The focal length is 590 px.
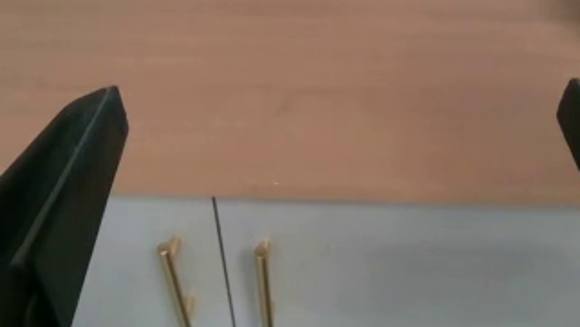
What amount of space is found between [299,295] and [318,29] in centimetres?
26.6

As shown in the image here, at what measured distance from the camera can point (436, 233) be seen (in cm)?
48.8

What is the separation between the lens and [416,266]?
526mm

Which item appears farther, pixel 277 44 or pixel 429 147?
pixel 277 44

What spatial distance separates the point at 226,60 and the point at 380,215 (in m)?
0.209

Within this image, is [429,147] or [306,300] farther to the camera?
[306,300]

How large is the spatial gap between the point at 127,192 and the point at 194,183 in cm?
5.1

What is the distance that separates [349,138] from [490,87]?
0.496 ft

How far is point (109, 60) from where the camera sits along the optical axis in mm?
552

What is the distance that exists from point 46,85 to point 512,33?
46.0 centimetres

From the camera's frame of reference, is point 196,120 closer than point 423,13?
Yes

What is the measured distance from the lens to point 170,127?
0.482 metres

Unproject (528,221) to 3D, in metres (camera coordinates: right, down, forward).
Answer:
(0.192, 0.046, 0.471)

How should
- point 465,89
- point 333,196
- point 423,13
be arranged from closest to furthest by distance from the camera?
1. point 333,196
2. point 465,89
3. point 423,13

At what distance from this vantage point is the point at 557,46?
0.580 meters

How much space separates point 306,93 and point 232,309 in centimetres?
23.7

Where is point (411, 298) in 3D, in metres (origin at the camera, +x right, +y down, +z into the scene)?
(0.116, 0.130, 0.572)

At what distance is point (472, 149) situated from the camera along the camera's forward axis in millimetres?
467

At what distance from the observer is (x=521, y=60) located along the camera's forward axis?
557 millimetres

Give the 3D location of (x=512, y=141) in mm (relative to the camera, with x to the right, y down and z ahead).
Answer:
(180, -18, 472)

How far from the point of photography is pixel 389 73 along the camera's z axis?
21.24 inches

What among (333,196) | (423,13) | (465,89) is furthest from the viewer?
(423,13)

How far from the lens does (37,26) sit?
0.598 m
